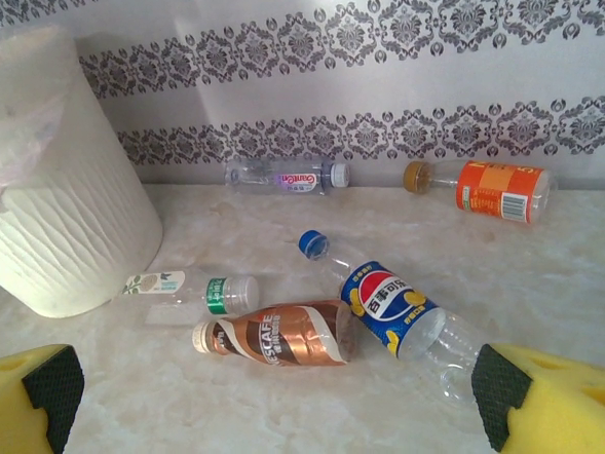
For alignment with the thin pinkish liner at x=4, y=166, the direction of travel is left.
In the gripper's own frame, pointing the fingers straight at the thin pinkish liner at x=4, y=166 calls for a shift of 25 cm to the left and 5 cm down.
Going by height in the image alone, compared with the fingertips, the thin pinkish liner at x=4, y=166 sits higher.
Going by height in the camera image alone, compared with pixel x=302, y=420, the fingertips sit higher.
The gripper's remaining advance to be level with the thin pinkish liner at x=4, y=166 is 29 cm.
